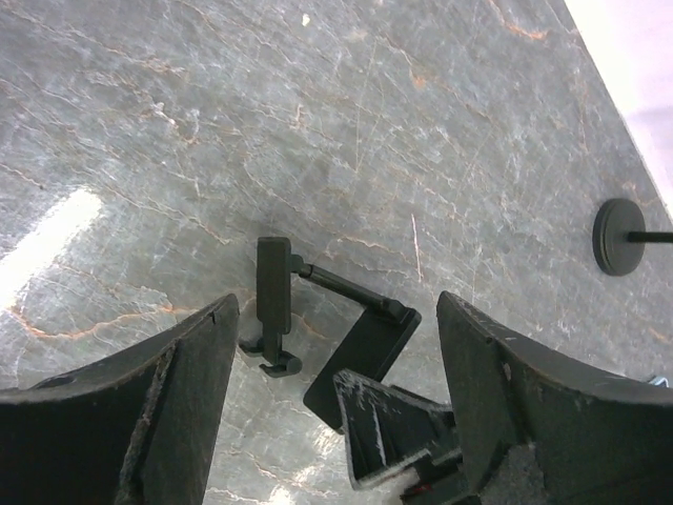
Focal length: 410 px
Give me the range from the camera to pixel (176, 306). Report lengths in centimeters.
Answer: I'd say 31.1 cm.
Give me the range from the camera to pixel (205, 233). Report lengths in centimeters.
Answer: I'd say 32.0 cm.
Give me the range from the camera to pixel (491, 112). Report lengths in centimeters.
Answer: I'd say 46.3 cm.
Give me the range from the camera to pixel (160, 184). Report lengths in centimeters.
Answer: I'd say 30.3 cm.
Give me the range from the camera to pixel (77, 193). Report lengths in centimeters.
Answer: I'd say 27.8 cm.
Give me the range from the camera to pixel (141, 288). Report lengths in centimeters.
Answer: I'd say 29.9 cm.
